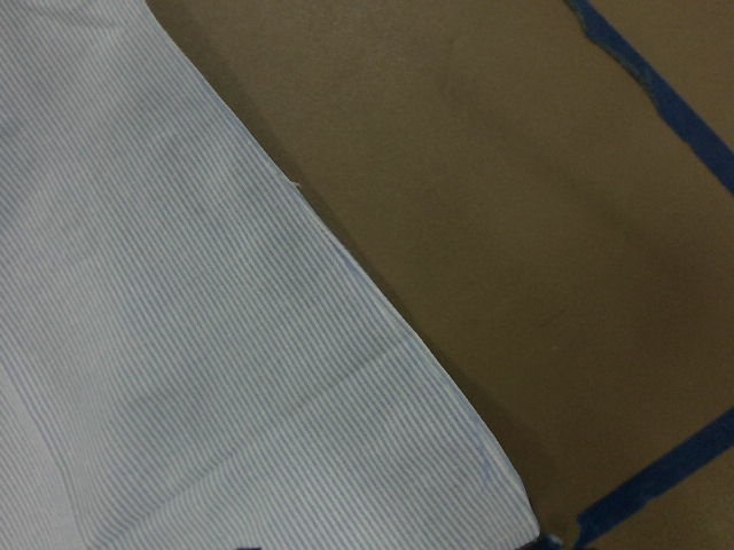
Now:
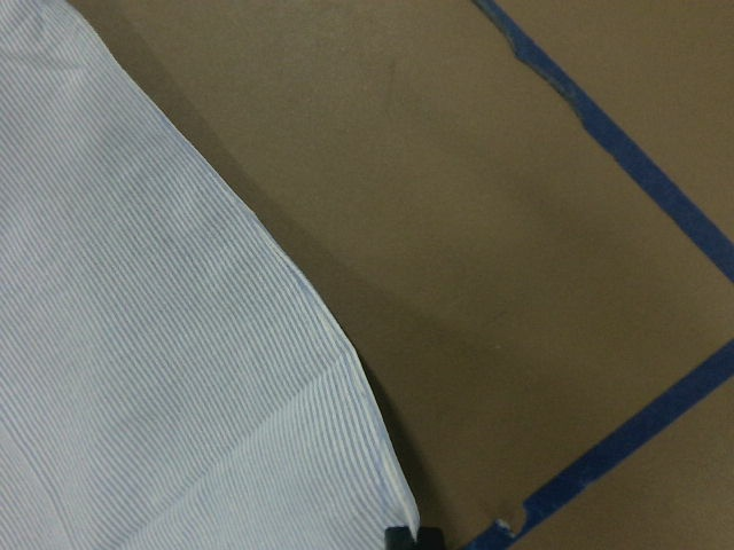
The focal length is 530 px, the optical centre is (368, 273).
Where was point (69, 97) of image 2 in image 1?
[103, 56]
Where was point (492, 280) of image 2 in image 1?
[552, 270]
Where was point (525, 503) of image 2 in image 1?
[580, 518]
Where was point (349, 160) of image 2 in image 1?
[400, 135]
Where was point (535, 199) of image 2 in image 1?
[602, 186]
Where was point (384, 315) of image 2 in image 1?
[431, 303]
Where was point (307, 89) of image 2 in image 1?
[359, 58]
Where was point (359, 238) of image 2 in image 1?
[407, 219]
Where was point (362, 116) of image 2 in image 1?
[418, 89]
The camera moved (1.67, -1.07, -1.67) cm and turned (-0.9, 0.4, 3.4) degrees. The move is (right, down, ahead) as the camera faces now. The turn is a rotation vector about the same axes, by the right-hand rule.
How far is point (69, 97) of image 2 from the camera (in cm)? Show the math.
Match in image 1: (103, 56)
Lens distortion: small
With the camera's turn undone = (103, 56) rotated by (0.9, -0.4, -3.4) degrees = (84, 62)
Disparity in y = 62 − 97 = -35 px
Pixels from centre = 62 − 273 = -211 px
Depth = (focal length × move down − pixels from centre × move ahead) ÷ disparity = (530 × (-1.07) − (-211) × (-1.67)) ÷ (-35) = (-567.1 − 352.37) ÷ (-35) = -919.47 ÷ (-35) = 26.3 cm
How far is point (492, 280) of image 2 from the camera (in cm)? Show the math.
Match in image 1: (552, 270)
Lens distortion: small
With the camera's turn undone = (552, 270) rotated by (0.9, -0.4, -3.4) degrees = (547, 251)
Disparity in x = 547 − 492 = 55 px
Pixels from centre = 547 − 368 = 179 px
Depth = (focal length × move right − pixels from centre × move ahead) ÷ disparity = (530 × 1.67 − 179 × (-1.67)) ÷ 55 = (885.1 − (-298.93)) ÷ 55 = 1184.03 ÷ 55 = 21.5 cm
